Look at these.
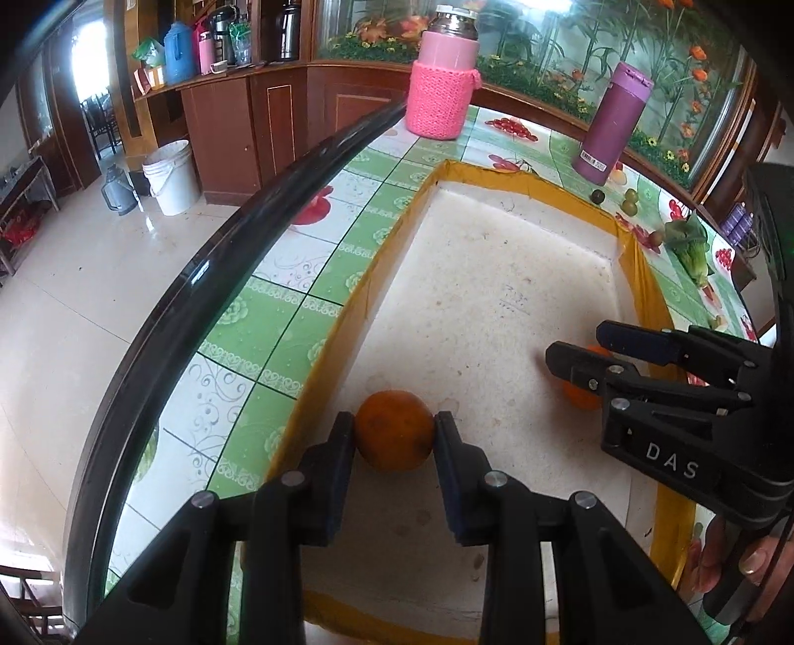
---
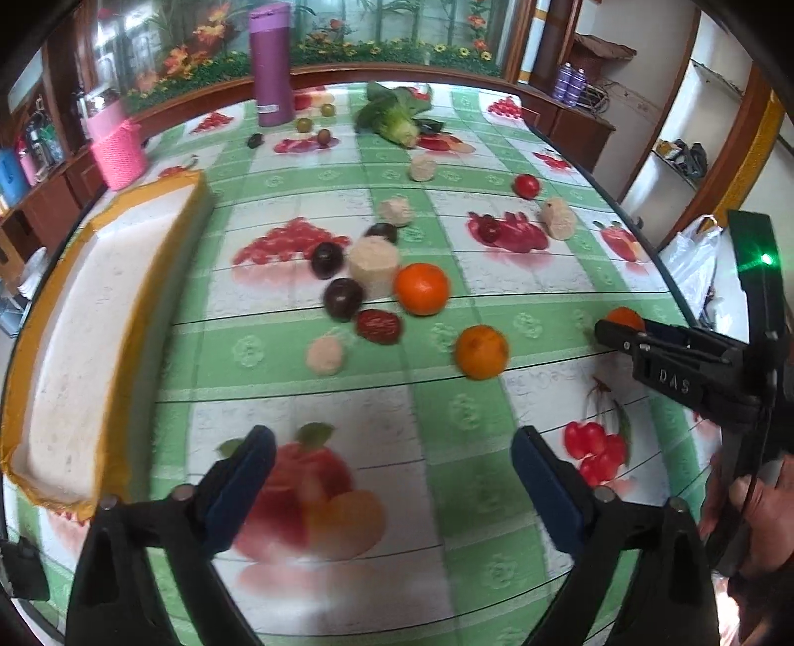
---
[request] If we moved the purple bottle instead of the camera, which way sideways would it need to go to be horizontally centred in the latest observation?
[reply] right
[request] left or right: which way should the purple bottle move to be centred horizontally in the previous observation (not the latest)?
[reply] left
